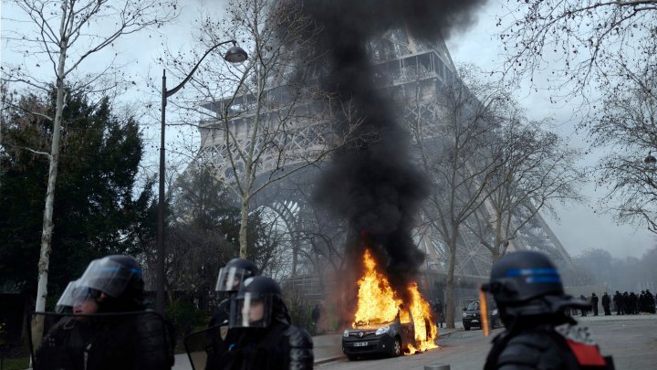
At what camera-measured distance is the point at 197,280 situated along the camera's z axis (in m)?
23.0

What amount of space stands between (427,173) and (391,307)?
12.4 metres

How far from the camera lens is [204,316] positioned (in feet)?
69.3

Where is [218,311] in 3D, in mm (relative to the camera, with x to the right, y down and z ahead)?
(-949, 1087, 5133)

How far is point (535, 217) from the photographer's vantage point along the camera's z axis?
53.1m

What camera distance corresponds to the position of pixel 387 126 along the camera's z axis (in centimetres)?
2070

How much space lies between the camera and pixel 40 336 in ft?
11.0

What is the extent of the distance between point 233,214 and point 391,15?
12655 mm

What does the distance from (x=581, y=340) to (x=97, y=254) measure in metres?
18.9

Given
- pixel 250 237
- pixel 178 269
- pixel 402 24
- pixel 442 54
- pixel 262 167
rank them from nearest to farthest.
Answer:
pixel 402 24, pixel 178 269, pixel 250 237, pixel 262 167, pixel 442 54

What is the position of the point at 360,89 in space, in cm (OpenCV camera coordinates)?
(108, -320, 1986)

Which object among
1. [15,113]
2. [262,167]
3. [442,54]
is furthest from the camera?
[442,54]

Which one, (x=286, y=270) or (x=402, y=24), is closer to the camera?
(x=402, y=24)

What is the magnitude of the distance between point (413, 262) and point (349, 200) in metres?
3.04

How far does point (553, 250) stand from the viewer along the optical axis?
6675 centimetres

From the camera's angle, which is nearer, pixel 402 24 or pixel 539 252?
pixel 539 252

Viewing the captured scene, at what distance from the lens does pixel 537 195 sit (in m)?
36.2

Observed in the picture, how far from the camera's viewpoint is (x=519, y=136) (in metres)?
30.4

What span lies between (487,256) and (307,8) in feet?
127

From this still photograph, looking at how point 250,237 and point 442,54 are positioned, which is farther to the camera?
point 442,54

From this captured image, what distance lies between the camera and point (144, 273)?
2470 cm

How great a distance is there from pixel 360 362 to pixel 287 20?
9.34 meters

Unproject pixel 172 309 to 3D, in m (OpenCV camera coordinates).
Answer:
(-5.32, 4.22, 20.23)
